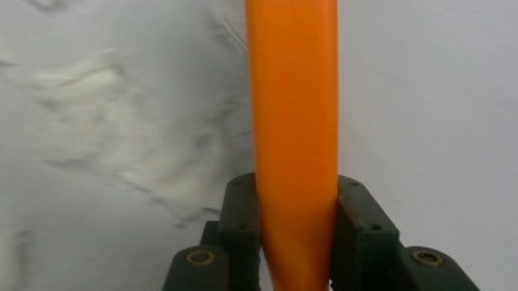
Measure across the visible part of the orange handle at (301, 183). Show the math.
Actual size ≈ 2.0 cm
Opposite edges: (258, 184), (336, 183)
Size in pixels = sqrt((336 - 258)^2 + (184 - 183)^2) = 78 px
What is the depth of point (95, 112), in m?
0.15
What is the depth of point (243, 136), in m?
0.16
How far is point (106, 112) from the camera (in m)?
0.15
